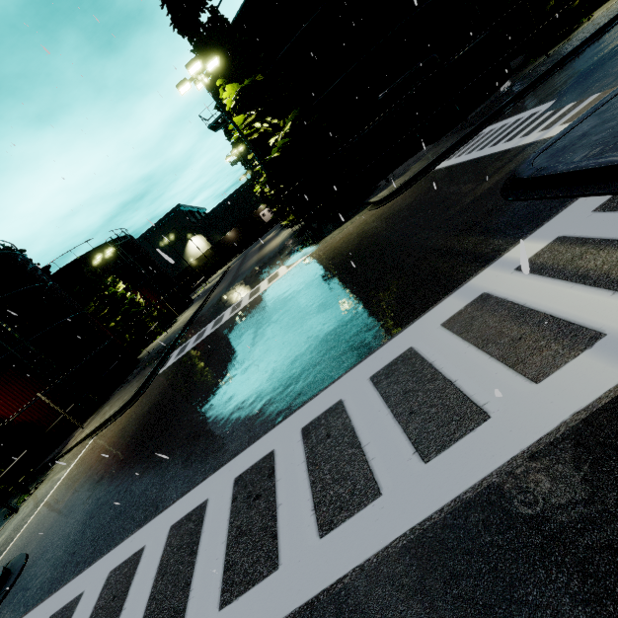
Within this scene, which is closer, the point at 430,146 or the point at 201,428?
the point at 201,428

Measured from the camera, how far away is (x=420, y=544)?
274 cm

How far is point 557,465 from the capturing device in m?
2.56

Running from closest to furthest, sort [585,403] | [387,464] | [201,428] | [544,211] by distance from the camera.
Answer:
[585,403]
[387,464]
[544,211]
[201,428]

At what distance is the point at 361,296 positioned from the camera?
789 cm

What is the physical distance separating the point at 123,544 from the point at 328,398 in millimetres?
4759

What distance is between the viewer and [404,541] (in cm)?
284

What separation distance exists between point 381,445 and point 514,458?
1.45m

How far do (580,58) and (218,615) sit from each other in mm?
20180

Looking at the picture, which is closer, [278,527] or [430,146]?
[278,527]

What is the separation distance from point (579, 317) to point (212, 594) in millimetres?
5281

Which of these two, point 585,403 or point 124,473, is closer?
point 585,403

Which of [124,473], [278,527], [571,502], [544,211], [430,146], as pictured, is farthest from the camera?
[430,146]

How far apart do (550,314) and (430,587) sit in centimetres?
316

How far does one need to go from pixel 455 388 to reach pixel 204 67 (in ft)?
60.7

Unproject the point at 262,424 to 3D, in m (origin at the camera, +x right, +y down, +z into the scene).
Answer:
(-0.91, 2.23, 6.09)

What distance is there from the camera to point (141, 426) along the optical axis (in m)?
11.4

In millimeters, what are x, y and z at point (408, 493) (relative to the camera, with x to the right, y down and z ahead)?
(997, 1856, 3167)

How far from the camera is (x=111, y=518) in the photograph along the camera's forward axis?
705cm

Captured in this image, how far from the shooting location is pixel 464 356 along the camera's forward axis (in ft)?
13.5

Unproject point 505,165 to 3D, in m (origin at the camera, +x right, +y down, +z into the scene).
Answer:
(5.39, -3.93, 8.68)

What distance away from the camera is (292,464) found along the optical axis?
4.61m

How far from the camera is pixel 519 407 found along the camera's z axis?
3.13 meters
